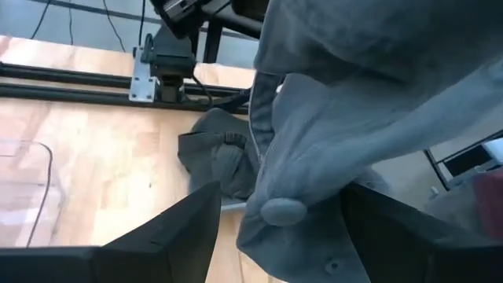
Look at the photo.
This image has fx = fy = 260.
Prompt: distance left right from fingers to the cloth at pixel (390, 63)? Reply in plain English.
Response: About 3.6 centimetres to the right, I think.

Prompt: How far above or below the gripper's pointing line does the cloth at pixel (390, 63) sit in the in-hand camera? Reply in plain English.
Response: That's 5.2 centimetres up, gripper frame.

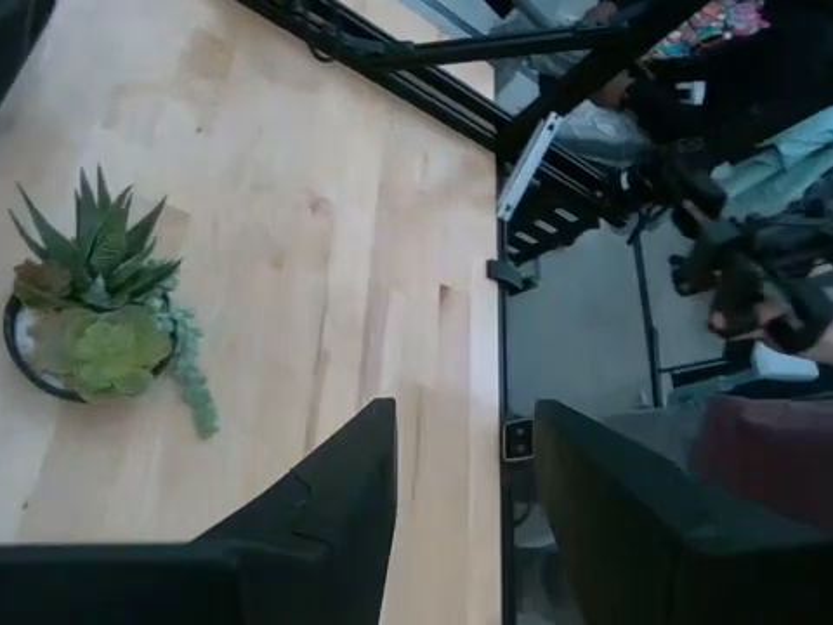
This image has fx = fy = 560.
Prompt: distance left right from fingers to the small potted succulent at pixel (99, 328)? Reply in plain English.
Response: About 20.4 centimetres to the left, I think.

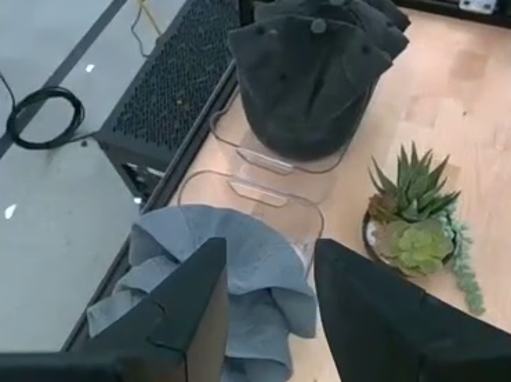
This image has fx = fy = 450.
Prompt: distance left right from fingers to the cloth at pixel (272, 302)? Reply in plain English.
Response: About 3.2 centimetres to the right, I think.

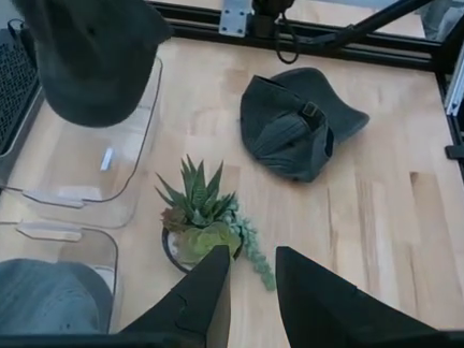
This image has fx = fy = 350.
Prompt: distance left right from fingers to the cloth at pixel (18, 295)? Reply in plain English.
Response: About 18.5 centimetres to the left, I think.

